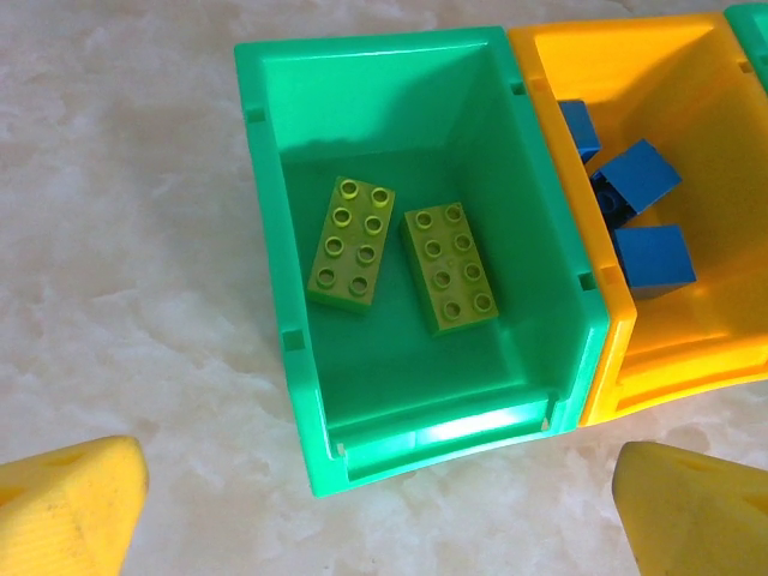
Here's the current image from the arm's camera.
the yellow-green lego at [351, 249] aperture needed - 31 millimeters
sensor-to-blue brick at [654, 257] distance - 238 millimeters
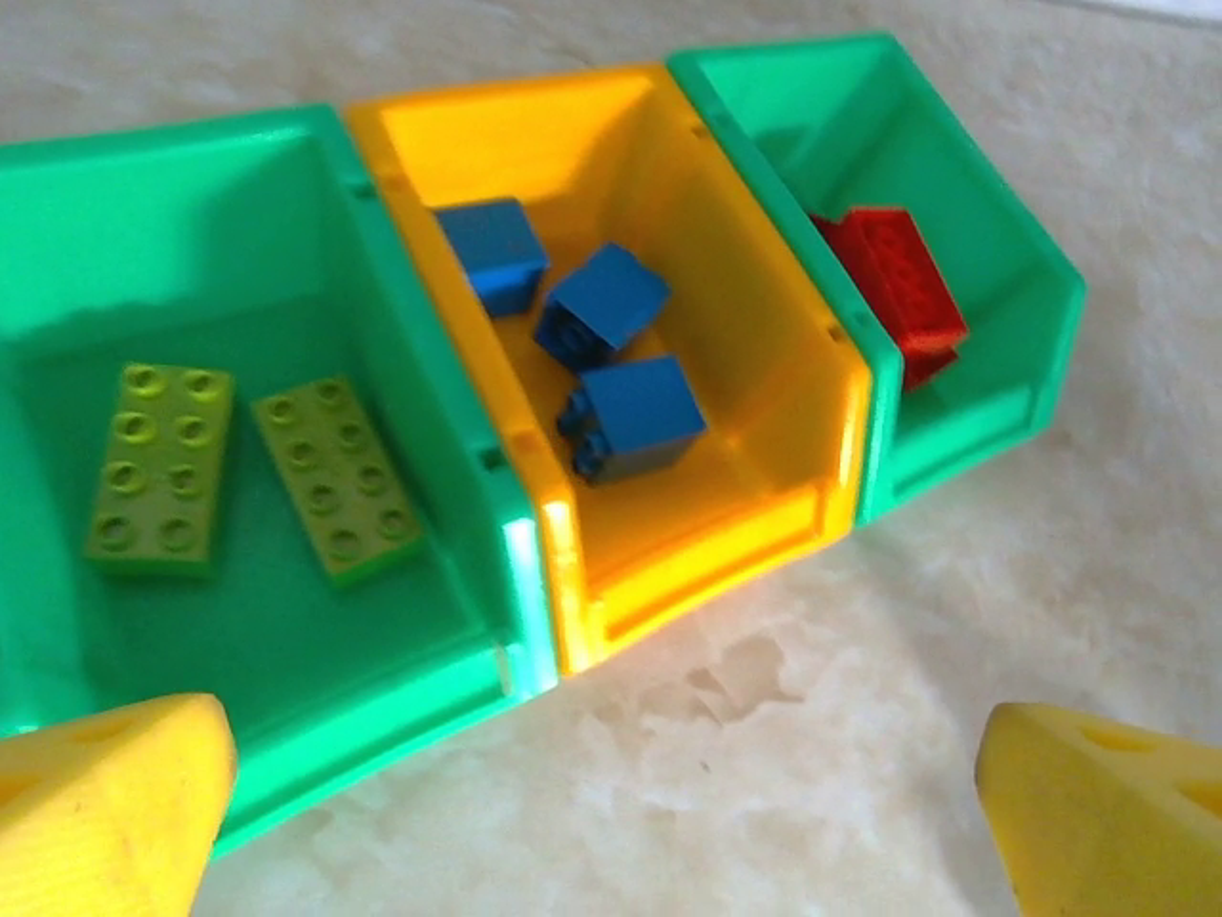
sensor-to-blue brick at [489, 234] distance - 274 millimeters
